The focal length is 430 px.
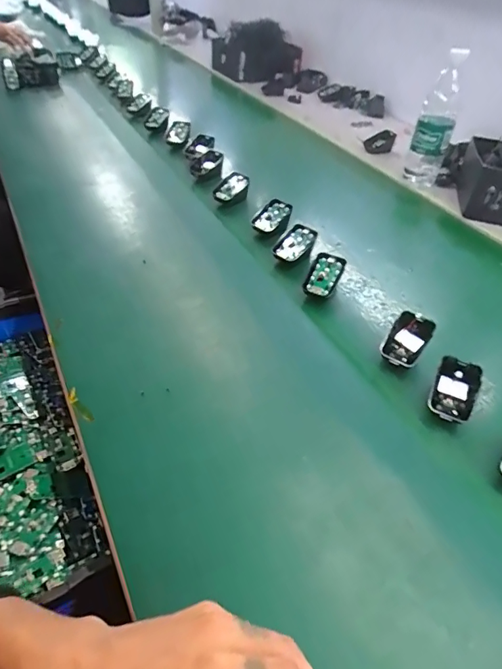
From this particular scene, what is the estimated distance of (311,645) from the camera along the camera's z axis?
12.30 inches

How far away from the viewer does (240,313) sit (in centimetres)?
55.8

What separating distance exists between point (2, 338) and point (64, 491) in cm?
29.1

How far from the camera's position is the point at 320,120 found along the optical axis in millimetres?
1263

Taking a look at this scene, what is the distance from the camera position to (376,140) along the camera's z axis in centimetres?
98.0

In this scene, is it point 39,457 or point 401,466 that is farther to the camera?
point 39,457

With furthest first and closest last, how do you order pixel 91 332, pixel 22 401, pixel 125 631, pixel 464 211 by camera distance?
1. pixel 464 211
2. pixel 91 332
3. pixel 22 401
4. pixel 125 631

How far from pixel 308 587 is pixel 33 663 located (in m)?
0.193

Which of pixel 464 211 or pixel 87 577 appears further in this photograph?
pixel 464 211

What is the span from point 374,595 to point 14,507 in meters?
0.376

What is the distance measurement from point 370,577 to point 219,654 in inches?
6.08

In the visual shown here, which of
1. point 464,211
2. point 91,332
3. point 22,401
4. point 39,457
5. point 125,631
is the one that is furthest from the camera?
point 464,211

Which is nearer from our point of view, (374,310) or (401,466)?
(401,466)

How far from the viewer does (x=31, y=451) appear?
1.683 ft

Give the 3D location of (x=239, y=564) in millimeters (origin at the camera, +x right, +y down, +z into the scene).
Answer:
(-10, 193, 360)

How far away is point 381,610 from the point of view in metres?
0.318

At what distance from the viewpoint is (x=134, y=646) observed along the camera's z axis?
0.782 ft

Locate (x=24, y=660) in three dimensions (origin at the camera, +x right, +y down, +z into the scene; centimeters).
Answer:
(-12.8, 18.4, 24.2)

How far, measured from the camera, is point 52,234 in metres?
0.854

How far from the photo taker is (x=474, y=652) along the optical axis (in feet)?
0.985

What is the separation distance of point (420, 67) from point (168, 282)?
1164mm

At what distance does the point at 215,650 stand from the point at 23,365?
0.522 metres

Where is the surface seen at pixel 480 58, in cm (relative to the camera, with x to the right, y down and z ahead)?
(69.0, -83.1, 128.8)
